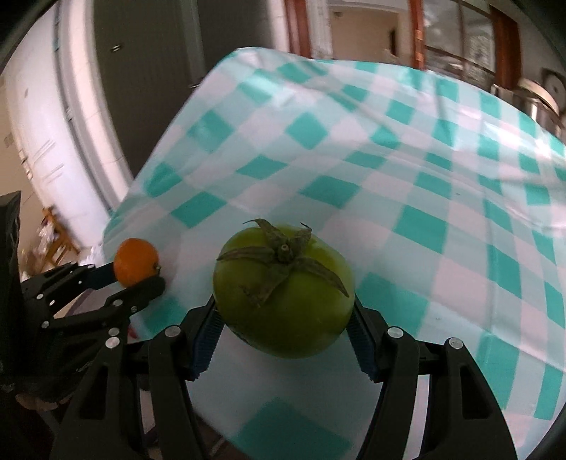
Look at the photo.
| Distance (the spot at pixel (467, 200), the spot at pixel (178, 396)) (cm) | 35.0 |
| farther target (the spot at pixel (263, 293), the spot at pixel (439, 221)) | spot at pixel (439, 221) |
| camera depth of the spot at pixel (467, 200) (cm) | 22.2 |
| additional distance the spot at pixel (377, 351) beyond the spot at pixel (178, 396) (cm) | 2.3 |
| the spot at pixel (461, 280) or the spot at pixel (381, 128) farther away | spot at pixel (381, 128) |
